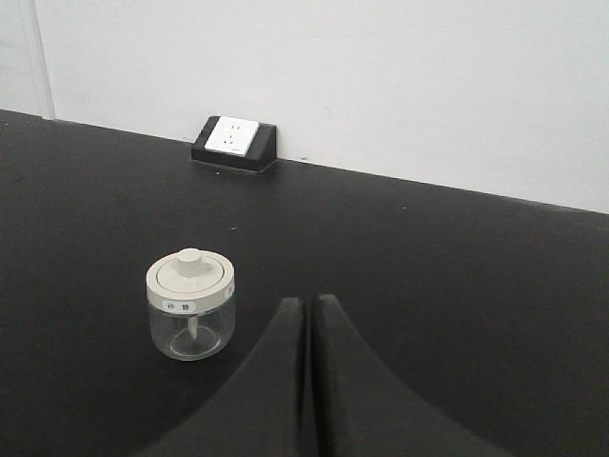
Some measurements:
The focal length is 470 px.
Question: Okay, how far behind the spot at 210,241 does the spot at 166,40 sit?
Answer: Relative to the spot at 210,241, the spot at 166,40 is further back by 285 millimetres.

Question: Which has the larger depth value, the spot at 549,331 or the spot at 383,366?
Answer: Checking the spot at 549,331 against the spot at 383,366, the farther from the camera turns out to be the spot at 549,331.

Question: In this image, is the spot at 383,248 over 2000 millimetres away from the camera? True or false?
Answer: False

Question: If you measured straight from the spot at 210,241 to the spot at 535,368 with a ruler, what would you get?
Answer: From the spot at 210,241 to the spot at 535,368 it is 420 millimetres.

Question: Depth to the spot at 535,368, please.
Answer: From the viewpoint of this photo, the spot at 535,368 is 469 millimetres away.

